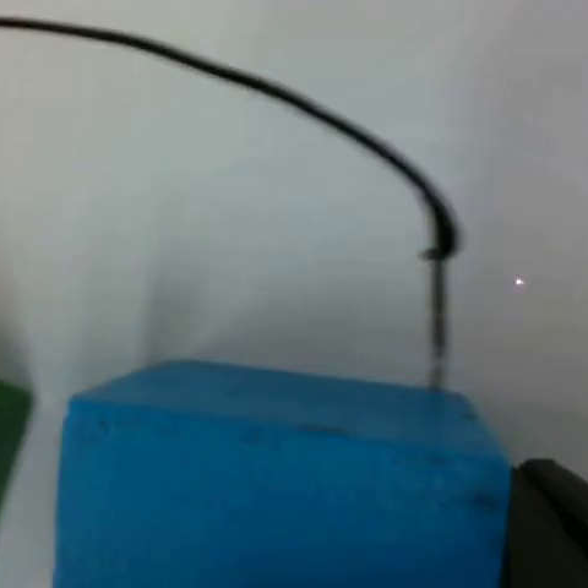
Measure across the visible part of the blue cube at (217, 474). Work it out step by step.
Actual size ≈ 5.6 cm
Endpoints: (59, 474), (510, 474)
Size in the image = 510 - 59 = 451 px
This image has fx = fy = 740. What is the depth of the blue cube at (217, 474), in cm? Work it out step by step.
Depth = focal length · actual size / size in the image = 740 · 5.6 / 451 = 9.2 cm
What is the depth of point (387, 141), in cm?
13.0
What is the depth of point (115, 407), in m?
0.096
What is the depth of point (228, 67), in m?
0.134
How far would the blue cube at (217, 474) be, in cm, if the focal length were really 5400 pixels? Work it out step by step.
Depth = focal length · actual size / size in the image = 5400 · 5.6 / 451 = 67.1 cm
